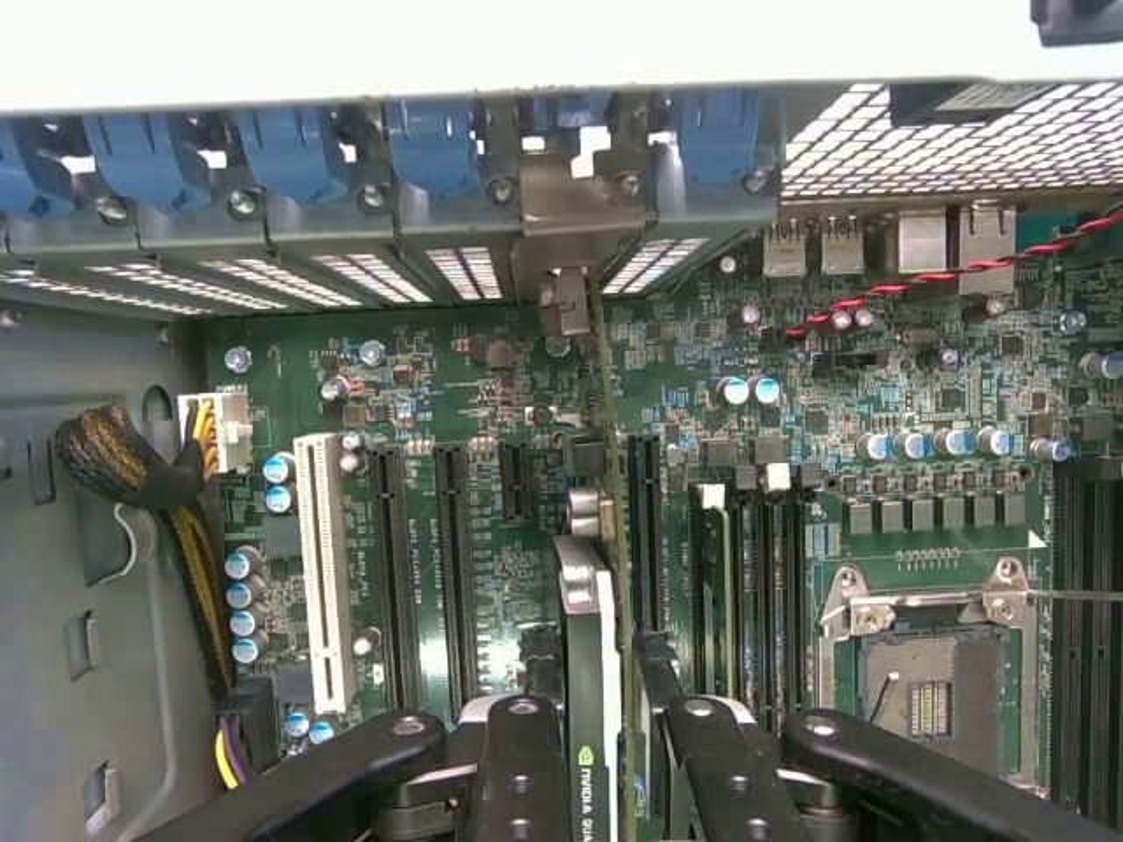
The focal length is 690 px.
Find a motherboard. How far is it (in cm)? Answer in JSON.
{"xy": [832, 500], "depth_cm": 22.7}
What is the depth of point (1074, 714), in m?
0.236
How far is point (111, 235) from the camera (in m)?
0.108
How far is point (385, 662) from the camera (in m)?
0.223
